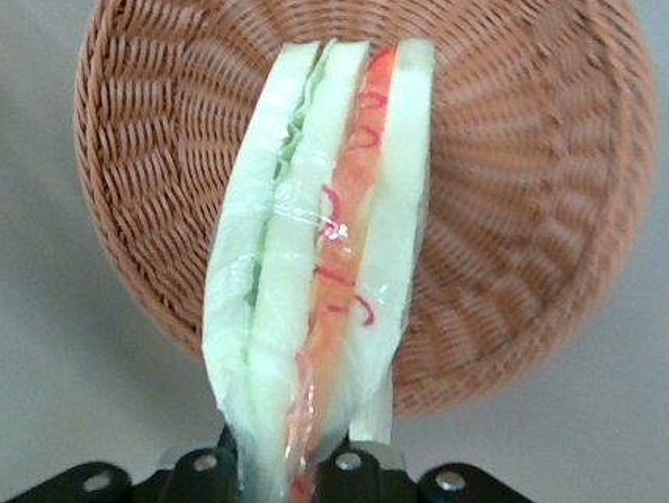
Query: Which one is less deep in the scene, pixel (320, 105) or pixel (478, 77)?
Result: Pixel (320, 105).
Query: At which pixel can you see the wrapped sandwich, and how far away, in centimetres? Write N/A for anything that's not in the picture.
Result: (323, 273), 14.6 cm
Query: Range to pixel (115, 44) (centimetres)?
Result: About 31.4 cm.
